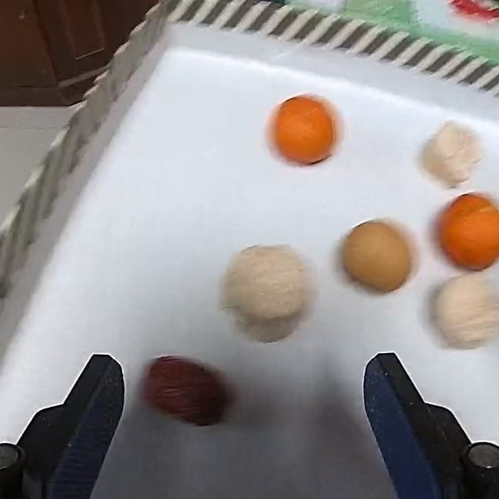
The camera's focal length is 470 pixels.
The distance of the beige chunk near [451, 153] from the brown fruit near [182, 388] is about 155 mm.
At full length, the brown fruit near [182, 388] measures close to 27 mm.
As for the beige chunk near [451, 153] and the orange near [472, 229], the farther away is the beige chunk.
